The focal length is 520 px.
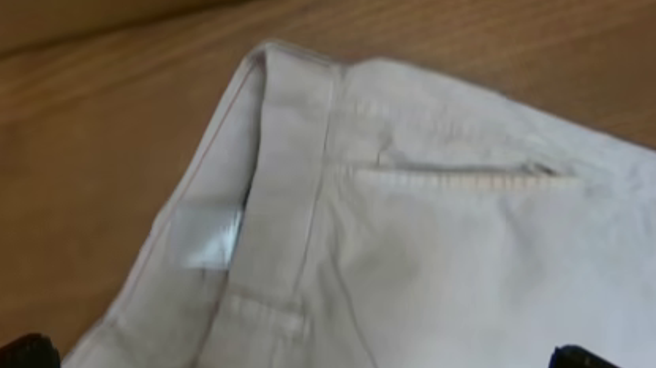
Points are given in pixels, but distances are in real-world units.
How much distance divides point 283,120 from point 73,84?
0.142 metres

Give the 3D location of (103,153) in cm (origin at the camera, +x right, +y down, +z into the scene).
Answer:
(-14.5, -1.9, 32.5)

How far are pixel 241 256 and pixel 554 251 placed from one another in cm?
19.4

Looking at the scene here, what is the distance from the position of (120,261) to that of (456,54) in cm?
25.4

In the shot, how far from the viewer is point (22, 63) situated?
1.092 feet

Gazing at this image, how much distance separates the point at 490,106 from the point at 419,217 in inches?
3.42

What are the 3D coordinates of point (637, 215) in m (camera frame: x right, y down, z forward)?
(0.195, 0.020, 0.330)

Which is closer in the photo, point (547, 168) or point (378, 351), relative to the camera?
point (378, 351)

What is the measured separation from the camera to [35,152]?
0.323 meters

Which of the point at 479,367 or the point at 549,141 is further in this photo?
the point at 549,141

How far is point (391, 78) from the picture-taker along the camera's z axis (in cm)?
33.9

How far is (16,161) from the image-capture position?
0.322m

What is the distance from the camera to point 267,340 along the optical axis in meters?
0.309

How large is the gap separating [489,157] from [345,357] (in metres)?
0.155

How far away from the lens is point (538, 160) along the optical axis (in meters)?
0.333

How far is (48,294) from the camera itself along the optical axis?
309 millimetres

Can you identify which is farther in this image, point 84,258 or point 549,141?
point 549,141

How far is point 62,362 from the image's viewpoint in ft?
0.994

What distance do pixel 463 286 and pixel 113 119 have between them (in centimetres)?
24.7

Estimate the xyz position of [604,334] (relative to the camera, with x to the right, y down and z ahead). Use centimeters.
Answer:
(16.7, 9.1, 31.7)

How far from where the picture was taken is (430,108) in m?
0.337
